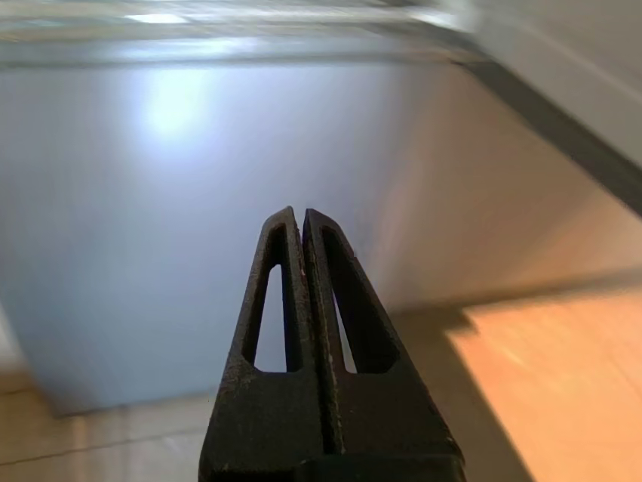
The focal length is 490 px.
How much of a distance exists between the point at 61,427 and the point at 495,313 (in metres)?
1.081

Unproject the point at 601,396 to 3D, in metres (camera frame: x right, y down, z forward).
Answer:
(0.656, 0.367, 1.240)

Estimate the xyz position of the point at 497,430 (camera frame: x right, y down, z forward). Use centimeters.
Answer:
(37.9, 41.1, 111.7)

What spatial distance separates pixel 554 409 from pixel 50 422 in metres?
1.113

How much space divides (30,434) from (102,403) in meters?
0.150

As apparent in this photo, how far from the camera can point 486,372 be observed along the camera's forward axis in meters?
1.217

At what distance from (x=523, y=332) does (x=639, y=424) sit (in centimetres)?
30.2

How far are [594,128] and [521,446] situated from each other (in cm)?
84.6

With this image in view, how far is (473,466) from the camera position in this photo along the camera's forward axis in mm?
1045

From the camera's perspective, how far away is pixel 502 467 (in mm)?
1062

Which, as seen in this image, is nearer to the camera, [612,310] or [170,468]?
[170,468]

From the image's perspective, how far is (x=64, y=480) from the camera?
2.899 feet

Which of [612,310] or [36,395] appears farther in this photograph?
[612,310]

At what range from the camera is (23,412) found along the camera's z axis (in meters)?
0.950

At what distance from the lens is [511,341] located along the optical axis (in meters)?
1.292

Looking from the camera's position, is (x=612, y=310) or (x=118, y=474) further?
(x=612, y=310)

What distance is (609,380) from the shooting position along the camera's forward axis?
1.276 m

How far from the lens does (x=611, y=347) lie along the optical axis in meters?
1.346

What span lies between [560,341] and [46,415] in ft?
4.059

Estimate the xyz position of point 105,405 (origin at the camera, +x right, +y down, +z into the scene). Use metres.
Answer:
(-0.462, 0.353, 0.998)

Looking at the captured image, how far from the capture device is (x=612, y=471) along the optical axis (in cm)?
111.6
